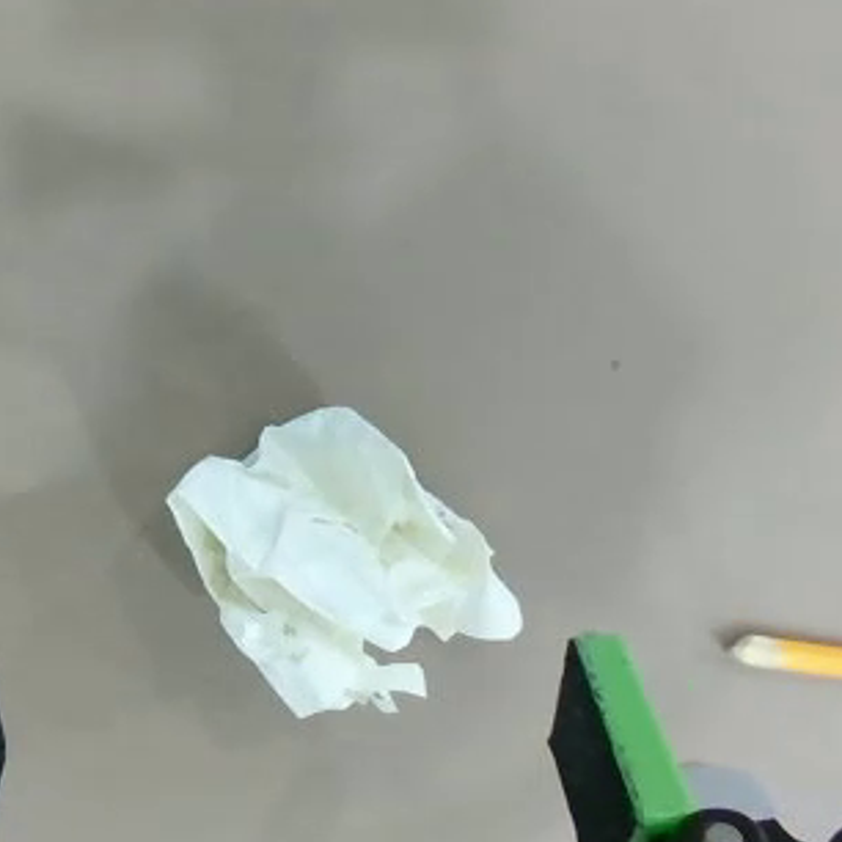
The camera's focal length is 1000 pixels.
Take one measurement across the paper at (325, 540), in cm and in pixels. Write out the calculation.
Actual size ≈ 5.5 cm
Opposite edges: (262, 441), (423, 691)
Apparent size = √((423 − 262)² + (691 − 441)²) = 297 px
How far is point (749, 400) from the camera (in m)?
0.20
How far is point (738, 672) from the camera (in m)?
0.22
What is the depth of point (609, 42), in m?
0.18
